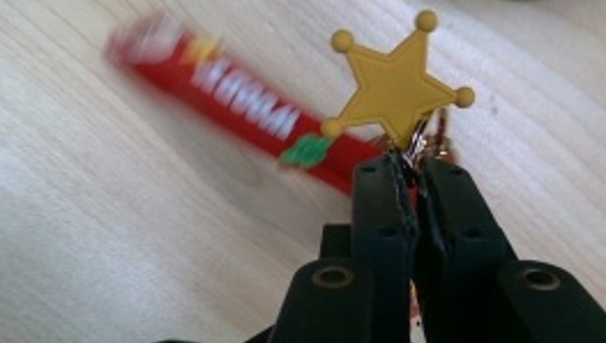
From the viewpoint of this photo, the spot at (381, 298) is 8 cm away.
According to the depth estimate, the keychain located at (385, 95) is 12 cm from the camera.
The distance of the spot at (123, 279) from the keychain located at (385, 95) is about 11 cm.
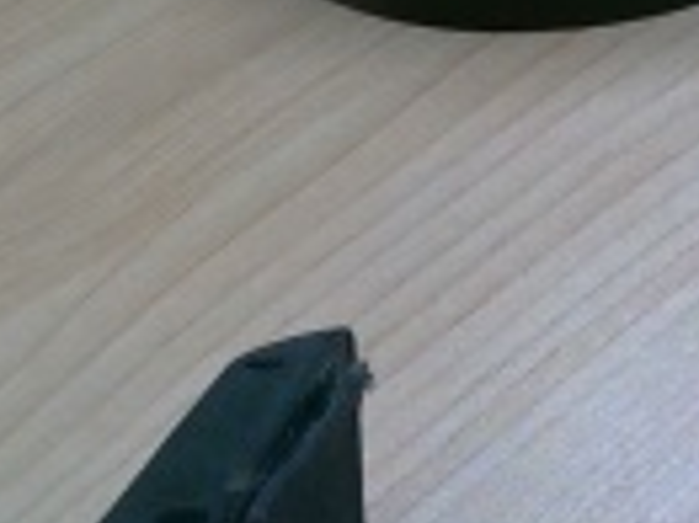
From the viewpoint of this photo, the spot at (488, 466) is 15 cm away.
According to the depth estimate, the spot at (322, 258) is 19 cm from the camera.
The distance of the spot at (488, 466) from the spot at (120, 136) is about 10 cm.
